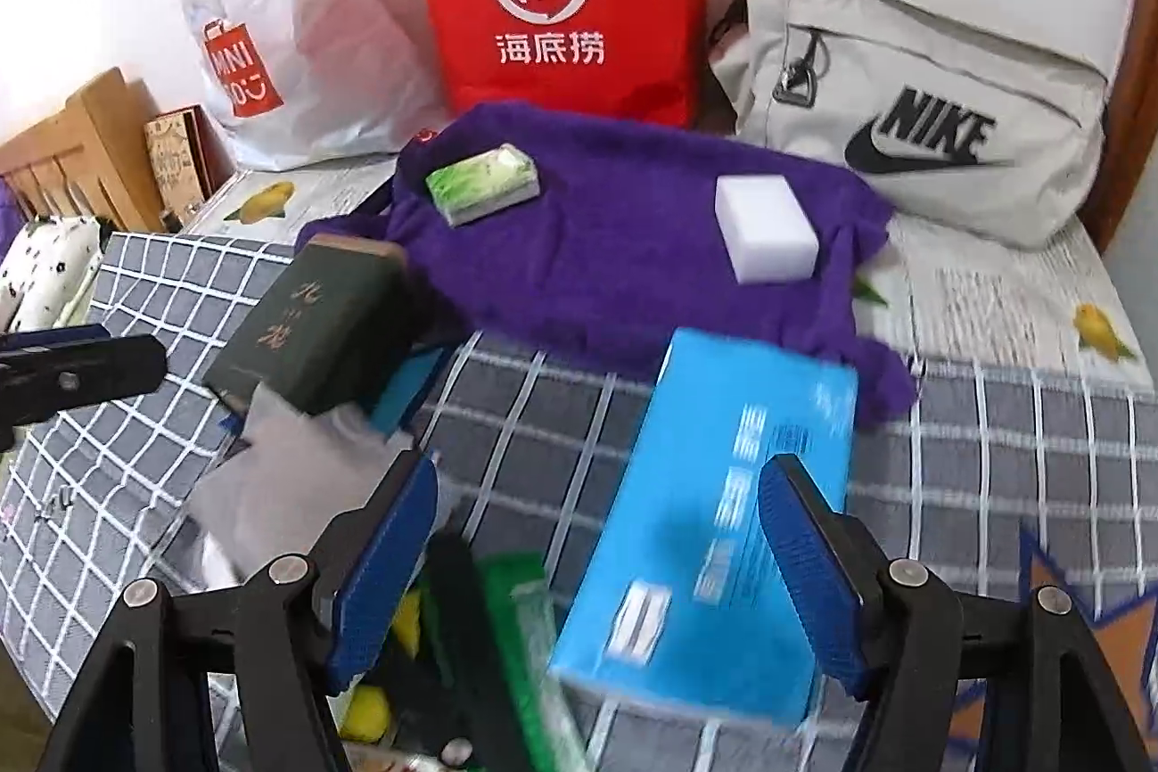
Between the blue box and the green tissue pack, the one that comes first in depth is the blue box.
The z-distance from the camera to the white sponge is 32.6 cm.
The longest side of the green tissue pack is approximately 7.9 cm.
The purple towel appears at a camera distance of 35.9 cm.
